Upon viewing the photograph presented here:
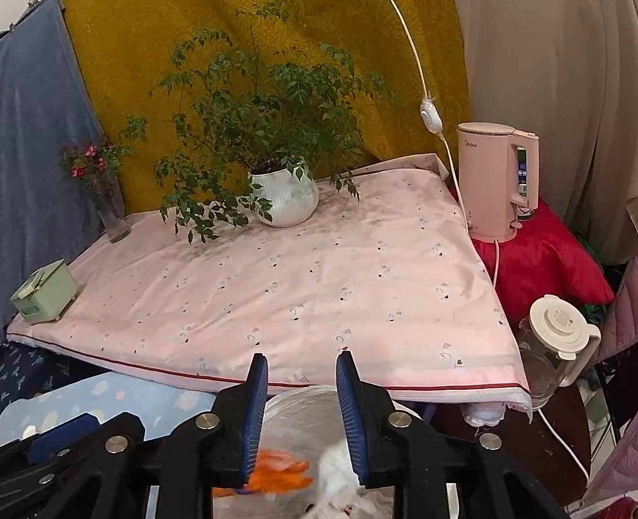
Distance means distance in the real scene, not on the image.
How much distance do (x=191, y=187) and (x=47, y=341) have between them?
534 mm

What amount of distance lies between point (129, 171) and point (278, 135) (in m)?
0.82

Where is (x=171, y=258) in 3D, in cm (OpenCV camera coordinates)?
(-36.6, -0.9, 69.4)

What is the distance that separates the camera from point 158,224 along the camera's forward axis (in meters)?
0.97

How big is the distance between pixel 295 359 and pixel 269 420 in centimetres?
8.3

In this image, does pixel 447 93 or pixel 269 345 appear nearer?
pixel 269 345

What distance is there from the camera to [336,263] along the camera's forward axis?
524 millimetres

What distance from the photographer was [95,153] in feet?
2.65

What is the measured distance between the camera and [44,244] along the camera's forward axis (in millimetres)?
810

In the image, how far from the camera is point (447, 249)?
1.628 ft

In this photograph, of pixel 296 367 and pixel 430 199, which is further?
pixel 430 199

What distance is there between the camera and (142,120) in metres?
0.52

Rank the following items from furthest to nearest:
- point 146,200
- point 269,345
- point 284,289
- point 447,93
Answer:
1. point 146,200
2. point 447,93
3. point 284,289
4. point 269,345

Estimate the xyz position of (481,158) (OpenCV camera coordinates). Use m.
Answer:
(0.319, -0.204, 0.516)

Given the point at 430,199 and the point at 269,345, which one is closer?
the point at 269,345

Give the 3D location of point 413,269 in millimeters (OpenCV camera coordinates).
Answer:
(153, 14, 473)

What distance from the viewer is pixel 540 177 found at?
0.69 meters

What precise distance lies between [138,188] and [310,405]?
110.6 cm

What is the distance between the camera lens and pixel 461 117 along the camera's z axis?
2.058ft

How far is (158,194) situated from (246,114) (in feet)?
2.37

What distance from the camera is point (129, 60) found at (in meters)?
0.68

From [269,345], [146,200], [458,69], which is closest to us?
[269,345]

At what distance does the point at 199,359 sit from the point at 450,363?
322 millimetres
